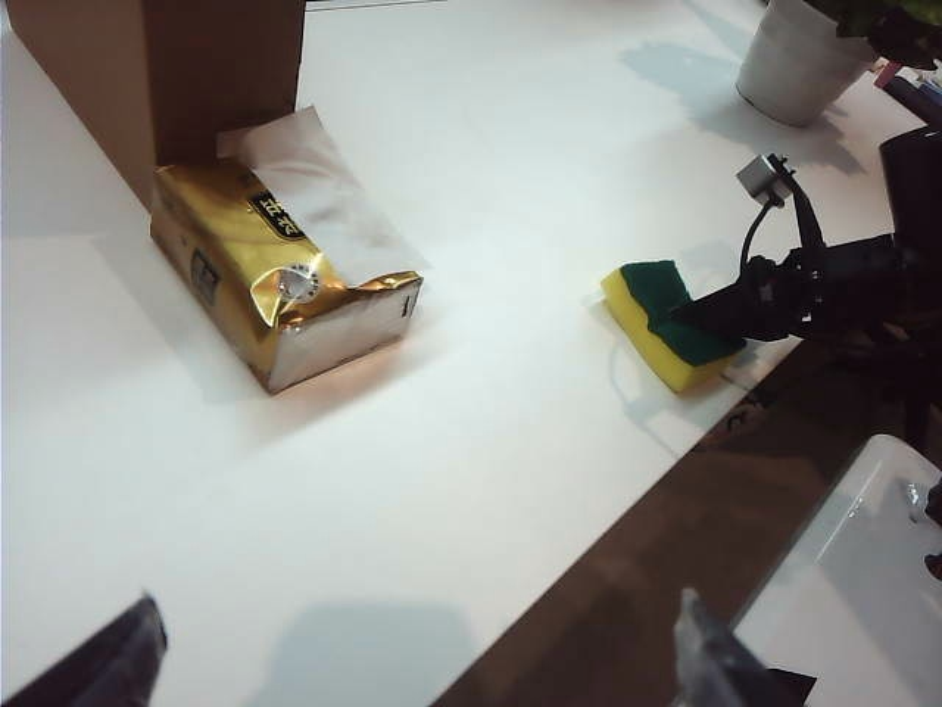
If the sponge were slid straight toward the tissue pack, would it move right or left across the image?
left
If the image centre were the origin and the x-axis pointed right, would the sponge's x value be negative or positive?
positive
Suppose the tissue pack gets nudged to the right in the picture; would it end up more centred?
yes
